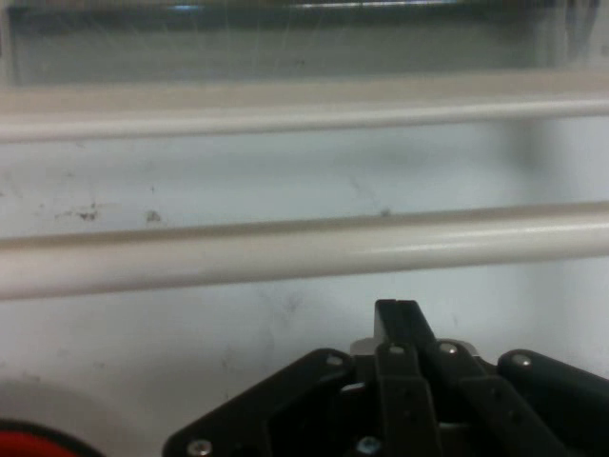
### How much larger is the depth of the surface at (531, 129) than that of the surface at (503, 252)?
173 mm

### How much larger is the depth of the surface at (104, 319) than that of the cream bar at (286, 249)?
101 mm

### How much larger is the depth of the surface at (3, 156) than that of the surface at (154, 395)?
65 mm

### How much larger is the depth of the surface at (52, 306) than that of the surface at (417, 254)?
100 mm

